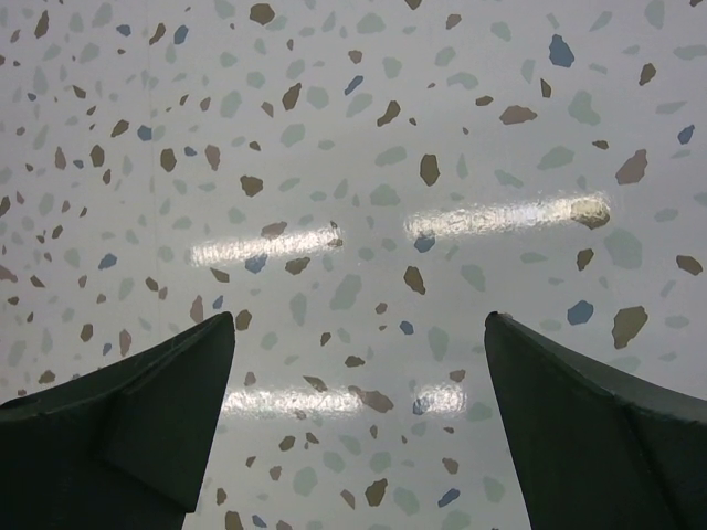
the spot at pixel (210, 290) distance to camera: 31.9 centimetres
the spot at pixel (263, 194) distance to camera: 31.0 centimetres
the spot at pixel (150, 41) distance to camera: 34.3 centimetres
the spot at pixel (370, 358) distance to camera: 28.3 centimetres
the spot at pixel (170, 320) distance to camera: 32.8 centimetres
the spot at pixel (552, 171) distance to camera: 25.6 centimetres
